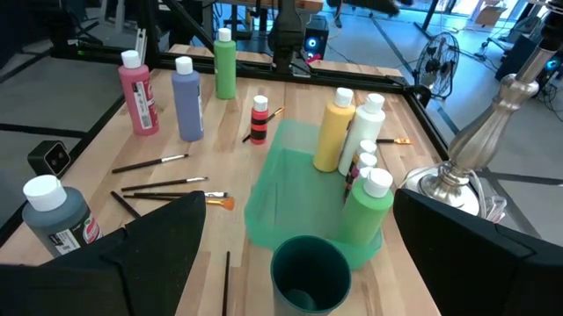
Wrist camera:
**Taking x to grow rightward, would the offset dx = x_centre - x_object for the pink paint bottle @ x=134, y=71 be positive or negative?**
Positive

**Quick one: tapping the yellow bottle @ x=339, y=111 to move it nearer the pink paint bottle @ x=134, y=71. right or left side, as seen in the image?**
Right

